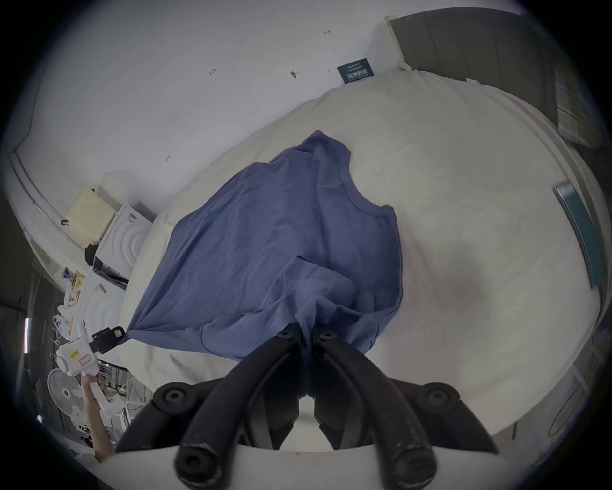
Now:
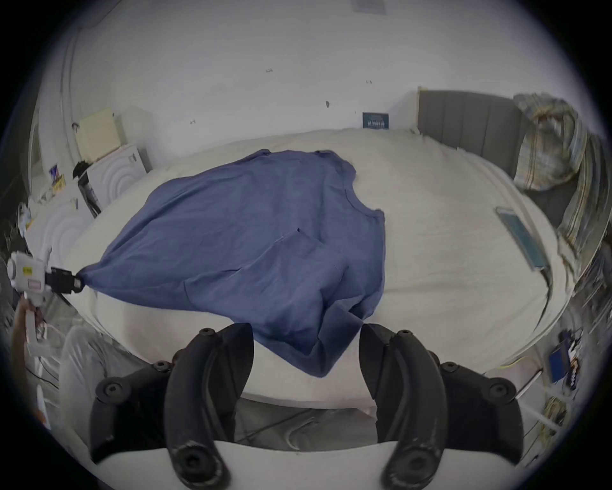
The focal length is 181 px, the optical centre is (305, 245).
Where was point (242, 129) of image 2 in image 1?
[219, 141]
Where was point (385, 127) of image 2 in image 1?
[370, 74]
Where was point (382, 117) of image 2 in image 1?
[361, 64]
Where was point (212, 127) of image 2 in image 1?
[189, 153]
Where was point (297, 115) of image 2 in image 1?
[268, 101]
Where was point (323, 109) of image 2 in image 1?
[291, 81]
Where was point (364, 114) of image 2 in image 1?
[340, 68]
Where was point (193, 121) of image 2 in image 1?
[168, 157]
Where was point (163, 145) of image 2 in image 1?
[154, 190]
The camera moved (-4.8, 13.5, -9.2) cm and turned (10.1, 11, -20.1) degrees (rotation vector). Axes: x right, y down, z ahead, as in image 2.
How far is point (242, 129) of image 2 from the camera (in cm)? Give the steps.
Match in image 1: (219, 141)
Lens distortion: too large to triangulate
Depth by eye ~ 103.1 cm
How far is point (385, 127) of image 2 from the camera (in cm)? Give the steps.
Match in image 1: (370, 74)
Lens distortion: too large to triangulate
Depth by eye ~ 95.6 cm
